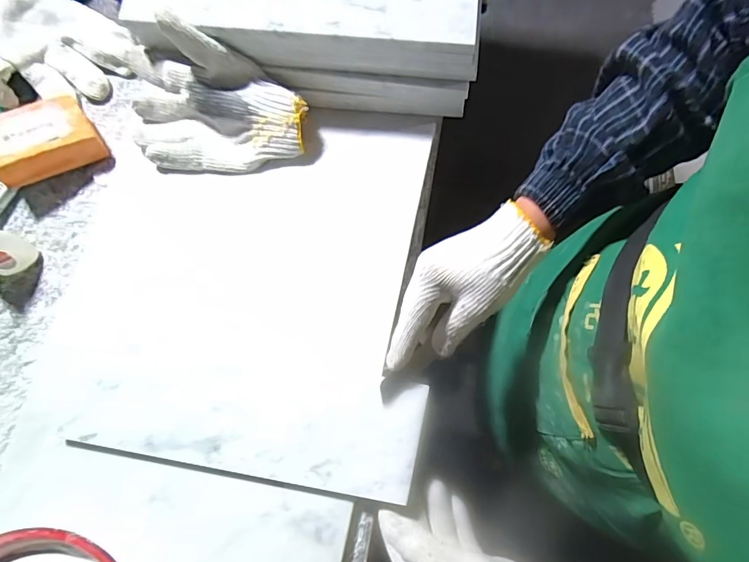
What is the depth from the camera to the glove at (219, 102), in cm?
39.4
